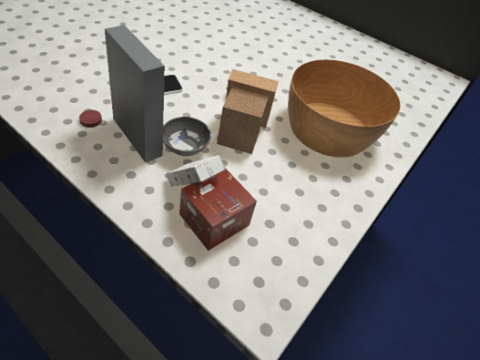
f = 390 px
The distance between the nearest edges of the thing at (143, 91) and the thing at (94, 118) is 0.024 meters.
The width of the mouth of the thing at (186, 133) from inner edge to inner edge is 0.100 meters.
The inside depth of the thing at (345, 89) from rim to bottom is 0.115 meters.
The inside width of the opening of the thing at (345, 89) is 0.239 meters.
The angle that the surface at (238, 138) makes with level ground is 90°.
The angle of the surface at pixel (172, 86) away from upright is 89°.
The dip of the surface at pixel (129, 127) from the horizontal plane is 90°.
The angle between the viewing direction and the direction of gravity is 41°.
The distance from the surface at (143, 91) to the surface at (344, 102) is 0.559 meters.
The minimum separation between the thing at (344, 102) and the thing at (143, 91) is 0.290 meters.
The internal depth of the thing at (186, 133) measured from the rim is 0.040 meters.
